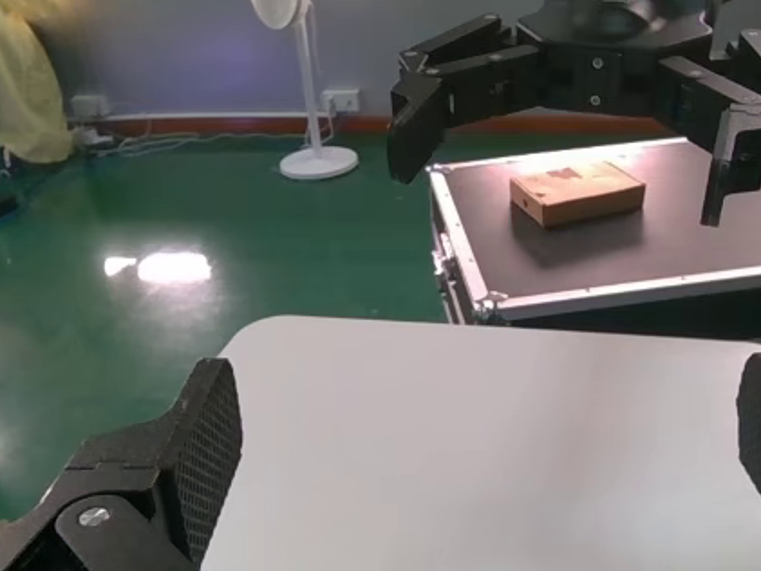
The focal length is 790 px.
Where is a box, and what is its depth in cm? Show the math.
Location: (572, 194)
Edges: (516, 204), (643, 182)
Apparent size = √((643 − 516)² + (204 − 182)²) = 129 px
True size ≈ 28.7 cm
Distance from the camera = focal length × true size ÷ apparent size = 790 × 28.7 ÷ 129 = 175.8 cm
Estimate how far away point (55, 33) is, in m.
3.602
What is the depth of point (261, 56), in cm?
368.0
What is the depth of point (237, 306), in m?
2.612
